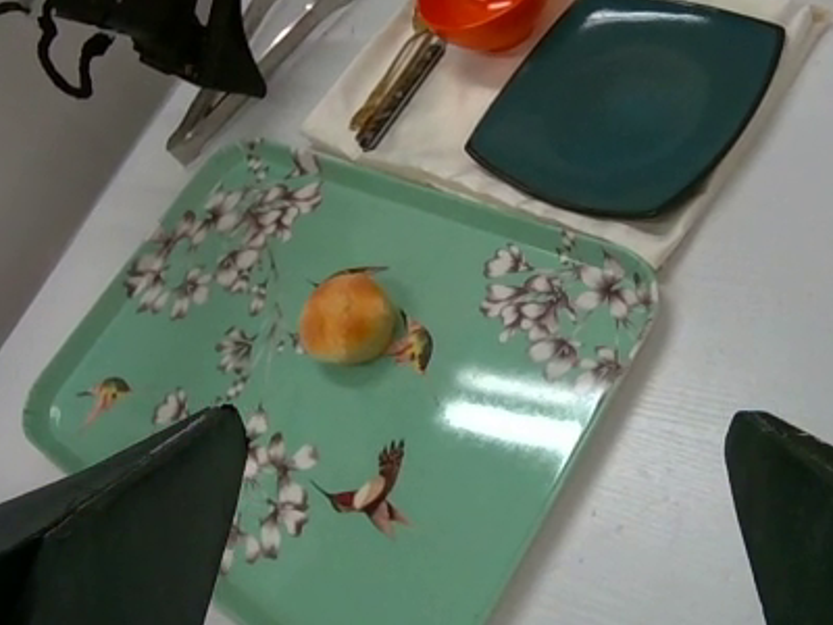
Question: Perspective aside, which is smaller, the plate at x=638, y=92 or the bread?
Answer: bread

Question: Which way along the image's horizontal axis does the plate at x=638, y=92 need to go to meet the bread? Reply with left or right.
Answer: left

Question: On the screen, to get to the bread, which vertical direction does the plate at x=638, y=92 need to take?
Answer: down

